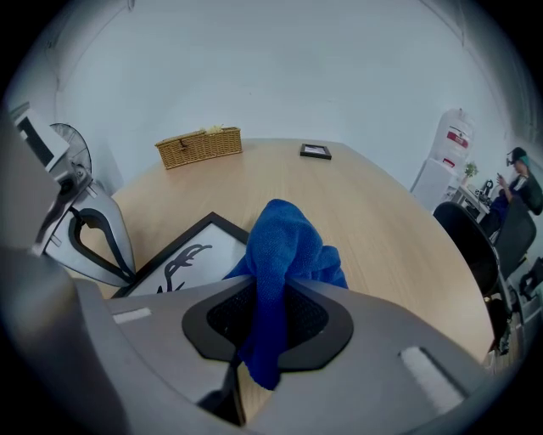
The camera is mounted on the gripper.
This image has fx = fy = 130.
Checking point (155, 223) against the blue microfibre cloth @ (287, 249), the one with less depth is the blue microfibre cloth @ (287, 249).
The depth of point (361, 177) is thirty-two centimetres.
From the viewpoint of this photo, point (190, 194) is twenty-five centimetres away.
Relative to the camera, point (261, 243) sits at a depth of ten centimetres.
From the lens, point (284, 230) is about eleven centimetres away.
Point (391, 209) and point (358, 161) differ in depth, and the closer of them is point (391, 209).
